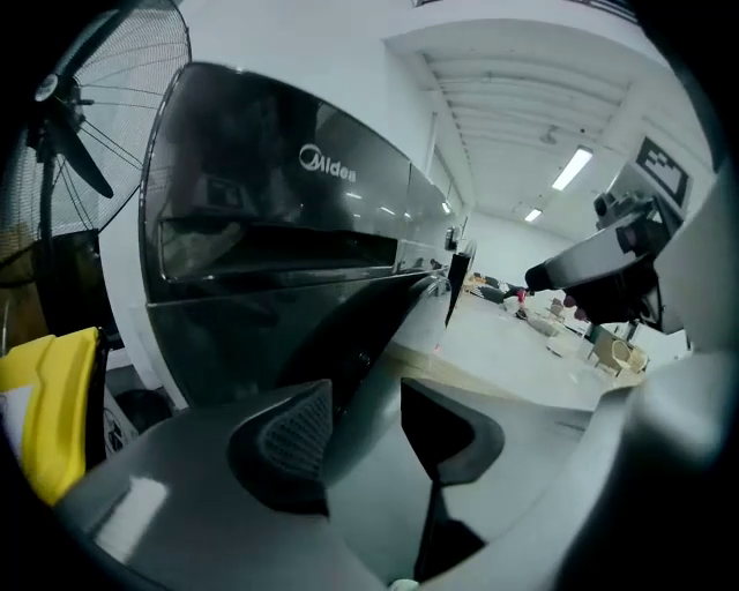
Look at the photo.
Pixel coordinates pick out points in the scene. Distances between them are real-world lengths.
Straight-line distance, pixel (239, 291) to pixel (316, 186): 3.0 inches.
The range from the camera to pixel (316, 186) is 3.8 inches.
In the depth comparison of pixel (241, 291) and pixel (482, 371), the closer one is pixel (241, 291).
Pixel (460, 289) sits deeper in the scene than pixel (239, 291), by 74.1 inches.
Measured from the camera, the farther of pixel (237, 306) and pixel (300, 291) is pixel (300, 291).
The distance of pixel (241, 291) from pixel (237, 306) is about 0.4 inches.
